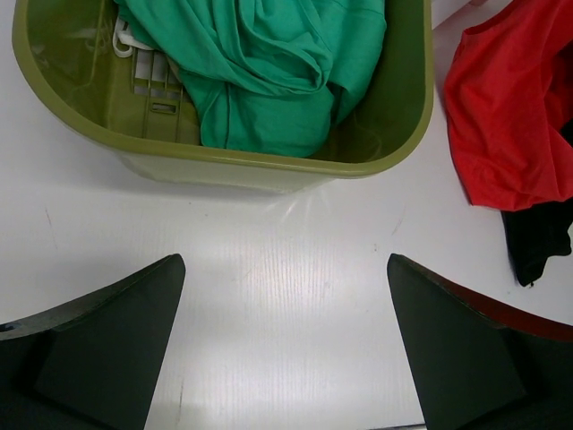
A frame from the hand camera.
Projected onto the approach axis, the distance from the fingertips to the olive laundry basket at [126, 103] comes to 9 inches.
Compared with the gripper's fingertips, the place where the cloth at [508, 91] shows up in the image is higher.
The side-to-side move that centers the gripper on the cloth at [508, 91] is 11 inches to the right.
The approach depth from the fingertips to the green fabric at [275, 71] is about 9 inches.
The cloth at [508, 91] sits 17 inches from the camera.
